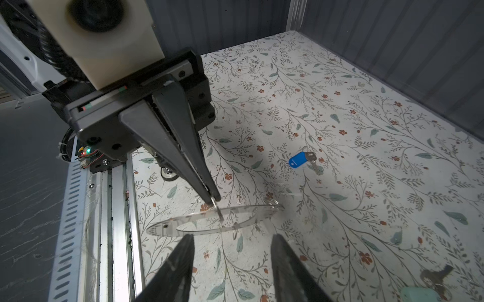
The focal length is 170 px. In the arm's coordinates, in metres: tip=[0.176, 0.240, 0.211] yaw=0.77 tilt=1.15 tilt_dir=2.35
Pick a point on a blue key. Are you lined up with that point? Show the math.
Blue key: at (298, 160)
Where the gripper would land if it went straight down: (234, 275)
Gap right in the picture ≈ 0.137 m
Gap up in the picture ≈ 0.185 m
Picture right, in the arm's axes = (cos(yaw), sin(yaw)) = (cos(0.77), sin(0.77)) = (0.718, 0.696)
Picture up, in the arm's axes = (-sin(yaw), cos(yaw)) = (-0.696, 0.718)
Move = gap right * picture right + gap up * picture up = 0.137 * (0.718, 0.696) + 0.185 * (-0.696, 0.718) = (-0.030, 0.228) m
New position = tip + move = (0.176, 0.240) + (-0.030, 0.228) = (0.146, 0.468) m
Distance to move = sqrt((-0.030)^2 + 0.228^2) = 0.230 m
Lined up (within 0.02 m)? 0.230 >= 0.02, so no
